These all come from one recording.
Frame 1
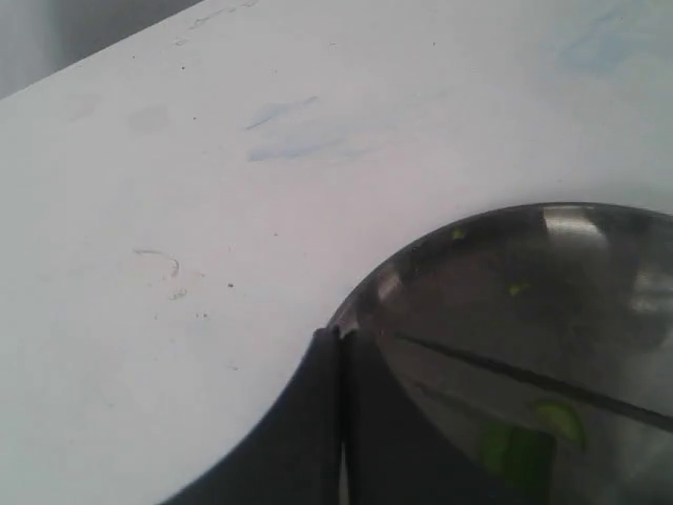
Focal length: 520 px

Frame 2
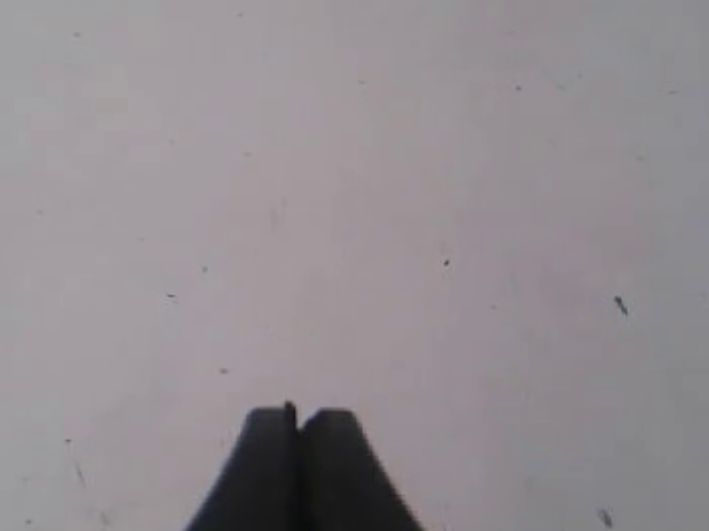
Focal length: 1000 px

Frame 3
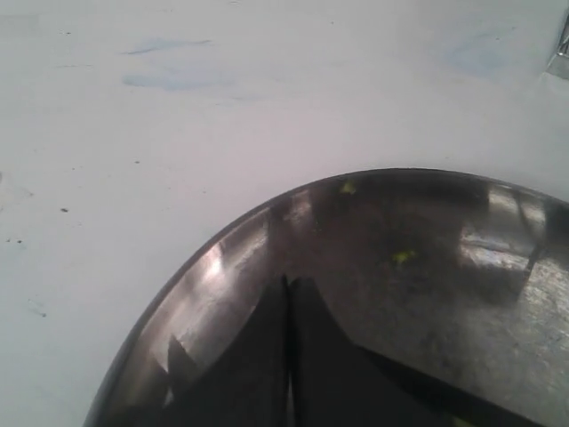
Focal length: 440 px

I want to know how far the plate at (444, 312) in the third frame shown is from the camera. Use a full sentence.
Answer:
From the lens, the plate at (444, 312) in the third frame shown is about 0.171 m away.
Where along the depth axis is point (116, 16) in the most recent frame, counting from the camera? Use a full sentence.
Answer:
As far as I can tell, point (116, 16) in the most recent frame is 0.297 m from the camera.
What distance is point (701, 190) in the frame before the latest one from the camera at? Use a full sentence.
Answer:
The z-distance from the camera to point (701, 190) in the frame before the latest one is 0.350 m.
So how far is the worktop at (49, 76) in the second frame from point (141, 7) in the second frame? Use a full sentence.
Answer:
The straight-line distance between the worktop at (49, 76) in the second frame and point (141, 7) in the second frame is 0.064 m.
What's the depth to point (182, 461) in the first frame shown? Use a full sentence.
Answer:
The distance from the camera to point (182, 461) in the first frame shown is 0.230 m.
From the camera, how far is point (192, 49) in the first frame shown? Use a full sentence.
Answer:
The depth of point (192, 49) in the first frame shown is 0.422 m.
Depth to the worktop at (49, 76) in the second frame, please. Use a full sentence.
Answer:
From where the picture was taken, the worktop at (49, 76) in the second frame is about 0.406 m away.
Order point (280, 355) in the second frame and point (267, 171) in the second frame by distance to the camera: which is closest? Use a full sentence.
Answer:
Of point (280, 355) in the second frame and point (267, 171) in the second frame, the shallower in depth is point (280, 355) in the second frame.
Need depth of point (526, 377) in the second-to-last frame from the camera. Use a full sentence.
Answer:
The camera sees point (526, 377) in the second-to-last frame at a depth of 0.291 m.
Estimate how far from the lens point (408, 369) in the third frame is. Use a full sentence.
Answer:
The picture puts point (408, 369) in the third frame at a depth of 0.154 m.
